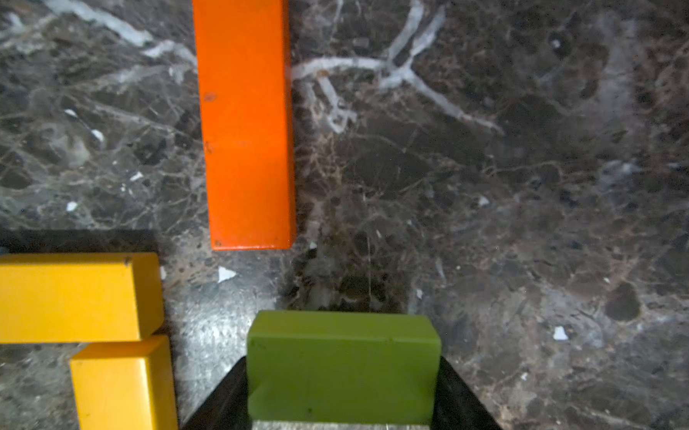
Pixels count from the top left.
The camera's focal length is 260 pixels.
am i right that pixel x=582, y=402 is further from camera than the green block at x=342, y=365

yes

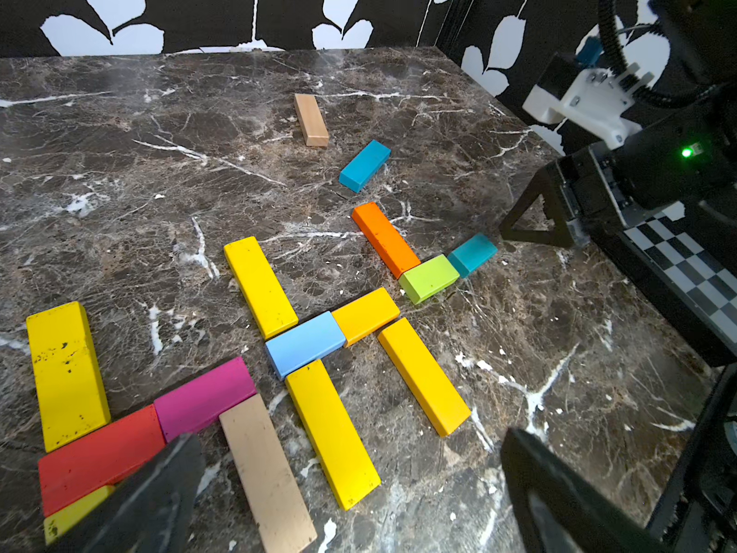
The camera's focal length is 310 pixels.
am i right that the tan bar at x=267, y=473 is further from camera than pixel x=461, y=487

no

